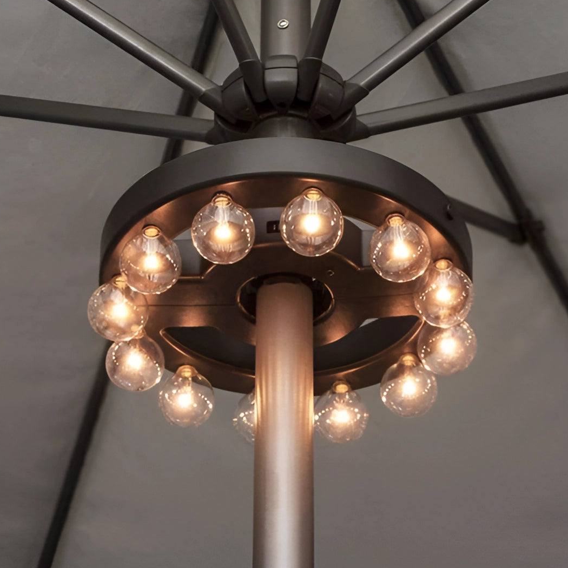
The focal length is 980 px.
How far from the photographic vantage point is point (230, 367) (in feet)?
8.72

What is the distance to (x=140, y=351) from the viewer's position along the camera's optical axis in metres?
2.46

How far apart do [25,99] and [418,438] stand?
7.13 ft

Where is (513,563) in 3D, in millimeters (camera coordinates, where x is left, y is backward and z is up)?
(-948, -4032, -1158)

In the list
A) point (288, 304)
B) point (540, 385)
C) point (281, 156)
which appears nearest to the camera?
point (281, 156)

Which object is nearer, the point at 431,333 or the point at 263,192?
the point at 263,192

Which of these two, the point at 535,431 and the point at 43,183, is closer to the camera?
the point at 43,183

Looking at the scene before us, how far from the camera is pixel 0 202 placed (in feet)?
10.5

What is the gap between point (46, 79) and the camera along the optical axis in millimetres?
3038

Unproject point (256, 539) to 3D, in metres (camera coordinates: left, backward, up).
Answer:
(0.06, -2.08, -0.54)

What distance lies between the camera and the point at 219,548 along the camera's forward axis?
162 inches

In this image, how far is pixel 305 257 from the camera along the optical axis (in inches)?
89.8

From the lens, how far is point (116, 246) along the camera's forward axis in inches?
85.1

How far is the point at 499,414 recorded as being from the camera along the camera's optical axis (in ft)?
12.4

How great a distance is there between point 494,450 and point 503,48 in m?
1.62

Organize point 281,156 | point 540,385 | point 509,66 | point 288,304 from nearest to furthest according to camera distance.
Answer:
1. point 281,156
2. point 288,304
3. point 509,66
4. point 540,385

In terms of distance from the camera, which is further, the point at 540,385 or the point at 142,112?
the point at 540,385

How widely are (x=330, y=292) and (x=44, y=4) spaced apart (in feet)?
4.07

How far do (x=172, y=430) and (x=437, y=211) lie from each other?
7.11 ft

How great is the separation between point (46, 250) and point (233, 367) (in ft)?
3.38

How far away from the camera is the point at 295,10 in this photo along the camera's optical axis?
244cm

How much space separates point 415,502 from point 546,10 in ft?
6.72

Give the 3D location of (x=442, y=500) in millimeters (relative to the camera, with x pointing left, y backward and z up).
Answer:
(-644, -3957, -879)
